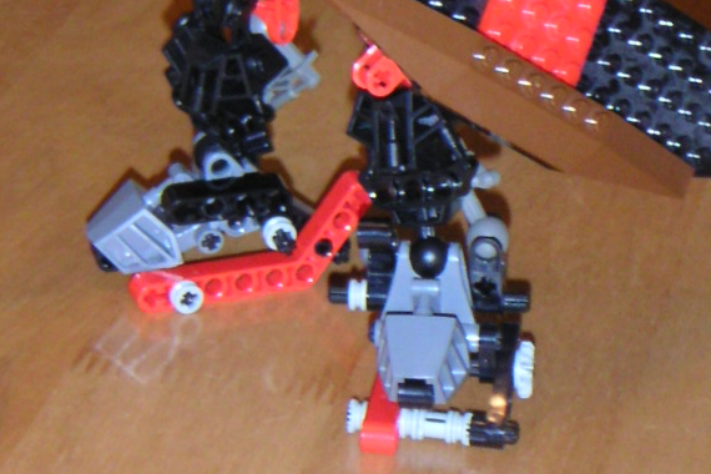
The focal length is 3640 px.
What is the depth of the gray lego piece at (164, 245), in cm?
90.0
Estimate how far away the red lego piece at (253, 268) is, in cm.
89.6
